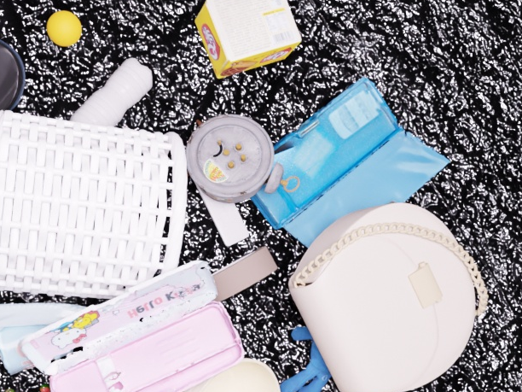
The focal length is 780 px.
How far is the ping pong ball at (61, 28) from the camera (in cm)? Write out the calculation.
Opposite edges: (64, 10), (64, 47)
Actual span ≈ 4.4 cm
Span in the image = 47 - 10 = 37 px
Depth = focal length × actual span / span in the image = 780 × 4.4 / 37 = 92.8 cm
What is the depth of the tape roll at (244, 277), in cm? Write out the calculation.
Opposite edges: (215, 299), (277, 265)
Actual span ≈ 8.3 cm
Span in the image = √((277 - 215)² + (299 - 265)²) = 71 px
Depth = focal length × actual span / span in the image = 780 × 8.3 / 71 = 91.2 cm
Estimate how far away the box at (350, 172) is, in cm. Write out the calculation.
Opposite edges: (272, 226), (401, 127)
Actual span ≈ 21.0 cm
Span in the image = √((401 - 272)² + (226 - 127)²) = 163 px
Depth = focal length × actual span / span in the image = 780 × 21.0 / 163 = 100.5 cm
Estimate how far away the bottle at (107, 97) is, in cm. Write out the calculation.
Opposite edges: (145, 65), (87, 125)
Actual span ≈ 9.8 cm
Span in the image = √((145 - 87)² + (125 - 65)²) = 83 px
Depth = focal length × actual span / span in the image = 780 × 9.8 / 83 = 92.1 cm
